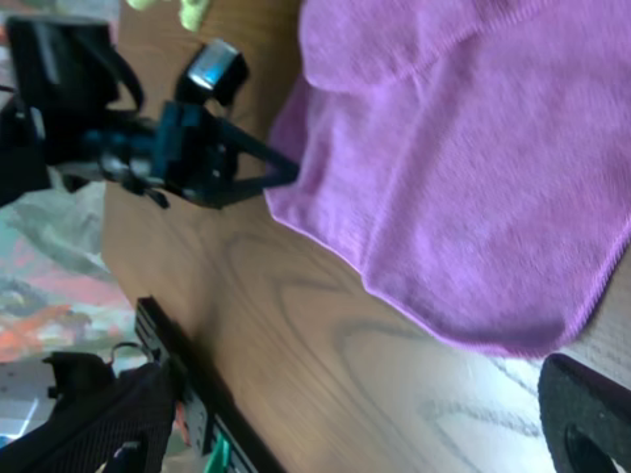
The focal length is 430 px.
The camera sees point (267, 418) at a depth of 42.9 centimeters.
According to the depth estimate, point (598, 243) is 19.0 centimeters from the camera.
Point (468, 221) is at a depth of 24.5 centimeters.
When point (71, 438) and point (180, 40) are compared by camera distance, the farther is point (180, 40).
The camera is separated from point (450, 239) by 25.5 centimeters.
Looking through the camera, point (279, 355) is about 41.0 centimeters away.
